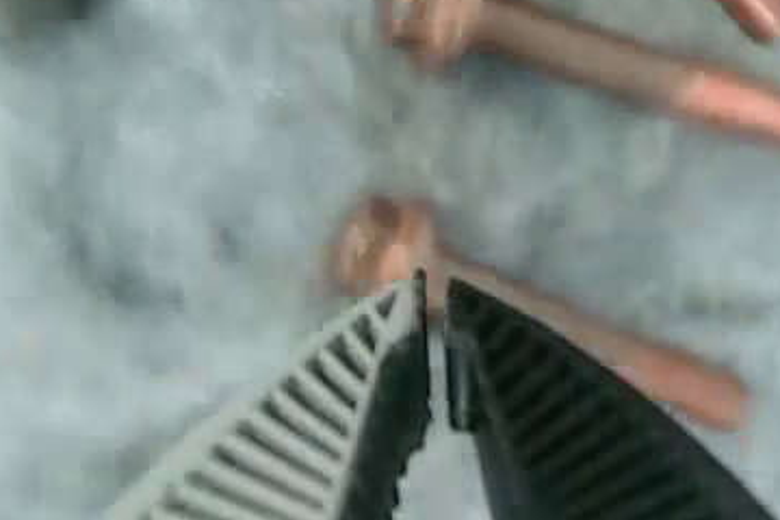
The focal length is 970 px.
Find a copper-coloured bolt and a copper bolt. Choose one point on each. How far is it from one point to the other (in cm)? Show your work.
Copper-coloured bolt: at (440, 9), depth ≈ 13.9 cm
Copper bolt: at (388, 241), depth ≈ 14.3 cm
Offset across the image ≈ 3.4 cm
Depth offset = 14.3 - 13.9 = 0.4 cm
Straight-line distance = √(offset across the image² + depth offset²) = √(3.4² + 0.4²) = 3.4 cm
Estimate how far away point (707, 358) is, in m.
0.161
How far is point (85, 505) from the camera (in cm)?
13.8
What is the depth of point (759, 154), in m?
0.159
